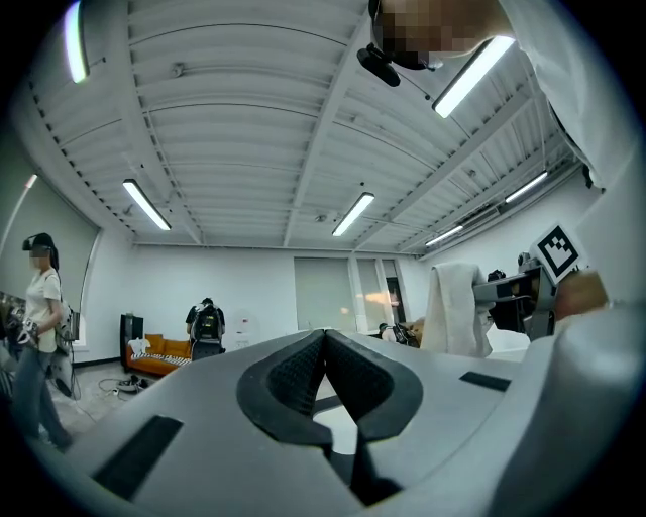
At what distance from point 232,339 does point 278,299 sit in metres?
1.283

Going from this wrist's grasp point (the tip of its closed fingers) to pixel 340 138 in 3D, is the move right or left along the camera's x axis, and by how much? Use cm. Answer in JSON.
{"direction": "right", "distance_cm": 20.1}

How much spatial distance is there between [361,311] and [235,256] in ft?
11.501

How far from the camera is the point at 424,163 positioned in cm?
185.0

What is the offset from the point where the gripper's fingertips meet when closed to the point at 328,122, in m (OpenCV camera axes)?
(0.047, -1.329, 1.071)

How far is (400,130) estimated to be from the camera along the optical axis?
4.600ft

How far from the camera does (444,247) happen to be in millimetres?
4380

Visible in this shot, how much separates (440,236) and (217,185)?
17.241ft

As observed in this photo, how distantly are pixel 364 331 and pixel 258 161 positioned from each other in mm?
4306

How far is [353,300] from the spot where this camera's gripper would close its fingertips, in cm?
417.2

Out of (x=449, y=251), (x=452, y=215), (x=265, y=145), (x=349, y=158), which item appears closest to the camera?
(x=265, y=145)

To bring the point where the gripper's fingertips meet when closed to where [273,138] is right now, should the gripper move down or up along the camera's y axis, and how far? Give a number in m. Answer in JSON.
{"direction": "up", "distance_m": 1.368}

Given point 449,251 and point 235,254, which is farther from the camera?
point 449,251

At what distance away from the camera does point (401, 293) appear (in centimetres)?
459.1

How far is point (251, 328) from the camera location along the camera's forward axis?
277.8cm

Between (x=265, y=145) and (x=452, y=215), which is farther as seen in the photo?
(x=452, y=215)

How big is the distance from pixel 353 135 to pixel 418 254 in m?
5.195

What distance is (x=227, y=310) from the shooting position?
280.7cm

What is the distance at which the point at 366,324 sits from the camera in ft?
12.605

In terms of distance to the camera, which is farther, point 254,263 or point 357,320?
point 357,320

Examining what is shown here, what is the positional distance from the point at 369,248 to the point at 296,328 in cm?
301.1

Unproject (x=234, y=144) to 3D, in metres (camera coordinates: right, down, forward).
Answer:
(-1.013, -1.278, 1.375)

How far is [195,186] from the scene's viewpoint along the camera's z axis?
1.757 m

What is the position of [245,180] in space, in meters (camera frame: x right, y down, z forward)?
(-1.095, -1.076, 1.899)

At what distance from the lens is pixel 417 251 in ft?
16.355

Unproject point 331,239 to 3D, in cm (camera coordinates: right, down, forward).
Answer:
(23.7, -43.4, 409.8)

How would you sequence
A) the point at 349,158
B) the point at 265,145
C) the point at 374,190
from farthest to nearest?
the point at 374,190 > the point at 349,158 > the point at 265,145
